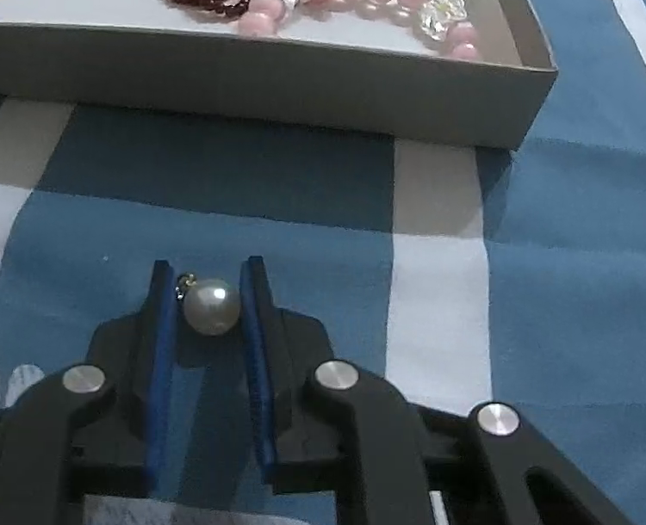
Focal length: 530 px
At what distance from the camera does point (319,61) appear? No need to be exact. 13 centimeters.
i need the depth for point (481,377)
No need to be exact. 13 centimeters.
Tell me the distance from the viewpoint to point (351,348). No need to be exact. 13 centimeters.
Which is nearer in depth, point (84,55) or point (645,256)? Point (84,55).
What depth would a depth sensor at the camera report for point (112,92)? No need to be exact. 14 centimeters.
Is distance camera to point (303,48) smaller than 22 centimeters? Yes.
